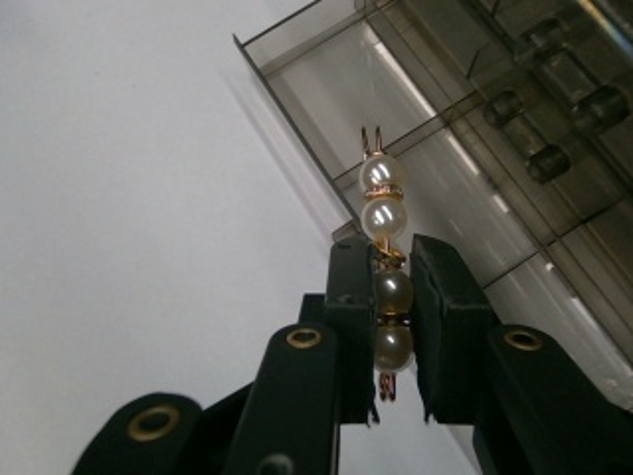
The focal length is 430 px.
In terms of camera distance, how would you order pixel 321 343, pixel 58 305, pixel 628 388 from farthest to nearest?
1. pixel 58 305
2. pixel 628 388
3. pixel 321 343

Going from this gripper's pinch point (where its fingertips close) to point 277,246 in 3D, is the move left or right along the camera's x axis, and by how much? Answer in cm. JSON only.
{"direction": "left", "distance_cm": 3.4}

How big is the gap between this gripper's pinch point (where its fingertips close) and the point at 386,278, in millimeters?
22

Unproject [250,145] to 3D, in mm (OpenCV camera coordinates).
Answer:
(-32, -45, 211)

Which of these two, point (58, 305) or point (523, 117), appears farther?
point (58, 305)

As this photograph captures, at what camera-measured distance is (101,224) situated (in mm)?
211

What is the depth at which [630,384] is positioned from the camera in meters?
0.166

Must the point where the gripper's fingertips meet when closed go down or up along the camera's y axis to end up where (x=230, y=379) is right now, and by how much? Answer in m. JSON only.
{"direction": "down", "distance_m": 0.052}

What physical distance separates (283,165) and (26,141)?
0.133 meters

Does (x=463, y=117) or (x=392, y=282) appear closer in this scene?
(x=392, y=282)

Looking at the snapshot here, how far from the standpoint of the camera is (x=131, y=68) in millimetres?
229

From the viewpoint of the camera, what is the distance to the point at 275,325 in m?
0.190

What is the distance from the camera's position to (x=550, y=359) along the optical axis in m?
0.061

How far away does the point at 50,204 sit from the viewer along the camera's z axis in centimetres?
21.6

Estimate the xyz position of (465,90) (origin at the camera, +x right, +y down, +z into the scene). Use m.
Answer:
(0.067, -0.066, 0.189)

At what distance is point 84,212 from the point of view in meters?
0.213

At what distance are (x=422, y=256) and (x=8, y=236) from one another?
212 millimetres

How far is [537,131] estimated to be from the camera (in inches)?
5.58

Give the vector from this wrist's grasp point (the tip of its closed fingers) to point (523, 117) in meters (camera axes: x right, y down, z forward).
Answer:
(0.055, -0.050, 0.032)

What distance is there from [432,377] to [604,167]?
9.6 centimetres

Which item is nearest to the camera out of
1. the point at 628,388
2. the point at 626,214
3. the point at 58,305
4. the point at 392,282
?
the point at 392,282

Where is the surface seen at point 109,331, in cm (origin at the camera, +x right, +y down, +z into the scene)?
(-9.2, 4.2, 19.8)

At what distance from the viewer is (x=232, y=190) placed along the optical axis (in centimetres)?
20.7

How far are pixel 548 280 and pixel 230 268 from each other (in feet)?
0.463

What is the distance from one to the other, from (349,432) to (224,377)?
0.190 feet

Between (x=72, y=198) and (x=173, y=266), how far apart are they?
0.063 meters
